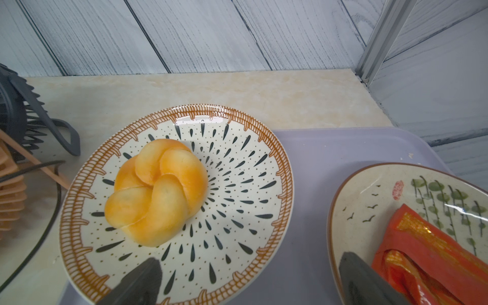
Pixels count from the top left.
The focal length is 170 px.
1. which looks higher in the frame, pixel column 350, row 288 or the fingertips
the fingertips
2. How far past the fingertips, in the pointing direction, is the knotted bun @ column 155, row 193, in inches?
2
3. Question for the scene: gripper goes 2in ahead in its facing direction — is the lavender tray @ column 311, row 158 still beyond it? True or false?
true
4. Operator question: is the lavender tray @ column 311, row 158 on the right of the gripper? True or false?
true
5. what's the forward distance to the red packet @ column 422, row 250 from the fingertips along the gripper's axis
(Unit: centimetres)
3
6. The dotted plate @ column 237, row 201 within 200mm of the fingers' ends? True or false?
true
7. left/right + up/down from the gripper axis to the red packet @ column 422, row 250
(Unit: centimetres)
right 14, down 3
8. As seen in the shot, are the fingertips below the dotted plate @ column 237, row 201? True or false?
true
